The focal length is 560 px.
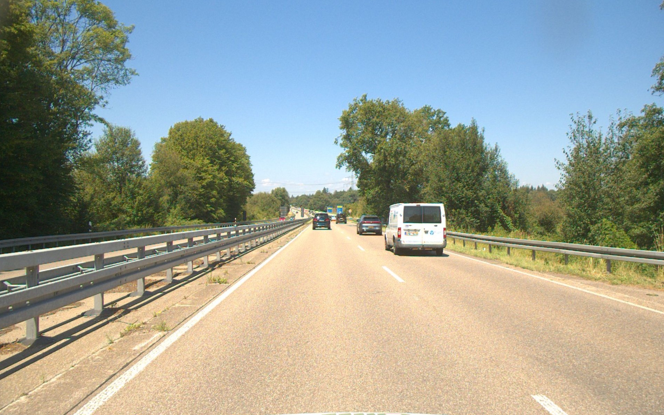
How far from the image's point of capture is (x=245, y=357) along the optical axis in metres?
6.22

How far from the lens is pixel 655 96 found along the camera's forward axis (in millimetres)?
34254

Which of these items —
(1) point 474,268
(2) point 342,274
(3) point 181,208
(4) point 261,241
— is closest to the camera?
(2) point 342,274

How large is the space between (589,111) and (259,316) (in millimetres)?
22428

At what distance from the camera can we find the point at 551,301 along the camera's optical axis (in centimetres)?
1044

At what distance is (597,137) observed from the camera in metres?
26.0

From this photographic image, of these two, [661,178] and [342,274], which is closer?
[342,274]

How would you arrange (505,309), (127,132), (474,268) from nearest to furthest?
(505,309) < (474,268) < (127,132)

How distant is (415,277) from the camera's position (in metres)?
14.3

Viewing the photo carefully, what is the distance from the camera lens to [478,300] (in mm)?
10499

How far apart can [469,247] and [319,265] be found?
40.0 feet

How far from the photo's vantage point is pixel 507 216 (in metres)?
43.0

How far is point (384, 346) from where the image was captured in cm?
670

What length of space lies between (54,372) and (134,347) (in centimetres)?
109

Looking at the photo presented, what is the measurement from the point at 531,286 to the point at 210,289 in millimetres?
7098

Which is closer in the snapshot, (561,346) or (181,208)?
(561,346)

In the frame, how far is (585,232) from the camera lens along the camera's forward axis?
1007 inches

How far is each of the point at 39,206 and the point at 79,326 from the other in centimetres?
2661

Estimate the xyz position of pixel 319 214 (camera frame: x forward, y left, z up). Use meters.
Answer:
(58.56, 1.26, -0.69)

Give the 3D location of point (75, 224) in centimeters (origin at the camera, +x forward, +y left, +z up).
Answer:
(3838, 1749, -111)

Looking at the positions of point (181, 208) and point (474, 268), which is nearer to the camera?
point (474, 268)

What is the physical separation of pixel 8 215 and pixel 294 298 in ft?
79.4

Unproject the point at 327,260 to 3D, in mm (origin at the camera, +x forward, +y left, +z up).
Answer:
(20419, 156, -1813)
